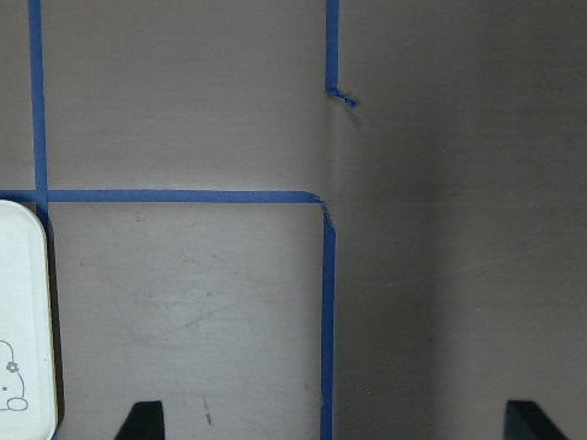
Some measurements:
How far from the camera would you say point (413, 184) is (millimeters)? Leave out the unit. 461
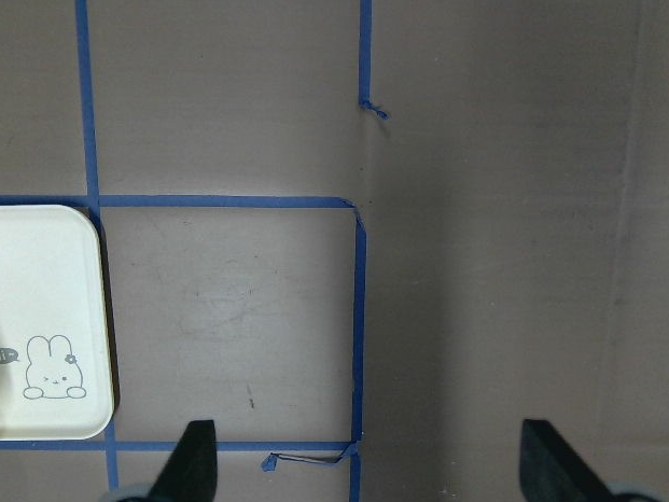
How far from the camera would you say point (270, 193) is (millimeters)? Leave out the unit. 451
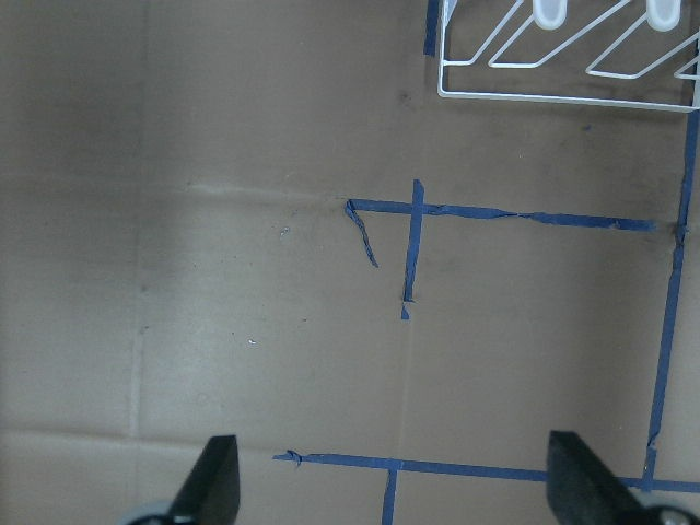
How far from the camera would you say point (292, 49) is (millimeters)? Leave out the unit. 453
